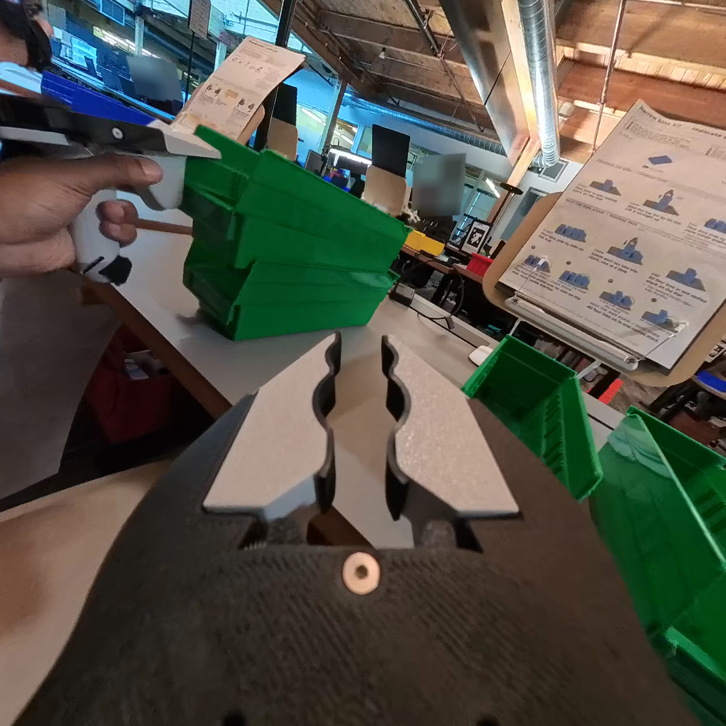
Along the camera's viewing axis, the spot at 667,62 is 118.7 in out.
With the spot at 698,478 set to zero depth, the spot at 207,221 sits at -3.3 in.
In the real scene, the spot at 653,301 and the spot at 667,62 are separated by 181.6 in, point to point.
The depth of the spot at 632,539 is 10.0 in.
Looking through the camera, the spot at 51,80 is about 42.4 in away.
